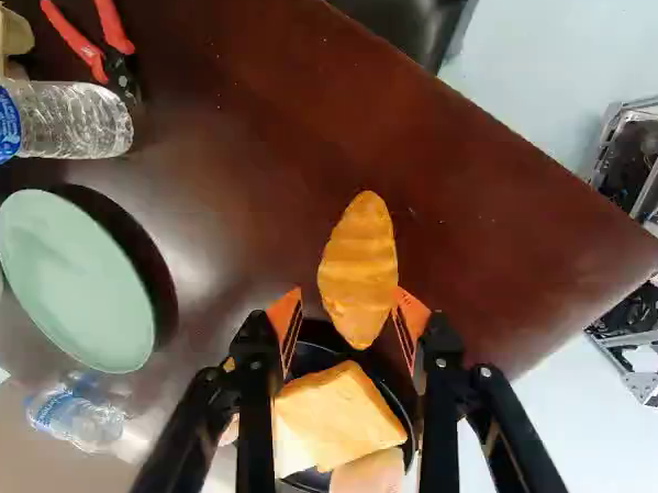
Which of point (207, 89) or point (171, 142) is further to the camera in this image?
point (171, 142)

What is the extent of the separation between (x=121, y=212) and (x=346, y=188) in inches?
10.02

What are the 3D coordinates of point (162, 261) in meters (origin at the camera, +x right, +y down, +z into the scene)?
(-0.188, 0.018, 0.308)

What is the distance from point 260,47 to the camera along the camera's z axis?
0.673 ft

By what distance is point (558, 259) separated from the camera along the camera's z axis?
189 millimetres

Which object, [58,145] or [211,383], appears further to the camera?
[58,145]

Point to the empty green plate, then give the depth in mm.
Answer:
[78,281], 355 mm

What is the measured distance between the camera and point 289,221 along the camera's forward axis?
0.245 metres

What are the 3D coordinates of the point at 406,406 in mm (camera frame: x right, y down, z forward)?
(86, 177, 277)

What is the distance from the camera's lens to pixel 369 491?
0.843 feet

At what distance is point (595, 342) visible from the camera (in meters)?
0.532

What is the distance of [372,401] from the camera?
0.807ft

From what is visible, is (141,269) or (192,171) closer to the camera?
(192,171)

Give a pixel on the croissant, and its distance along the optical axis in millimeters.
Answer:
(359, 264), 195 millimeters

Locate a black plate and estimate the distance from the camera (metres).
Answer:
(396,404), 0.261 metres

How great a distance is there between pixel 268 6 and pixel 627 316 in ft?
2.651

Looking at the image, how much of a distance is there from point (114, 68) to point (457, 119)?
0.286m

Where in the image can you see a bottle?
(74, 120)

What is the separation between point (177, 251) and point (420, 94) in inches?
10.99

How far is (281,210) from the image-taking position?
244mm

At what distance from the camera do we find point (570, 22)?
25.40 inches
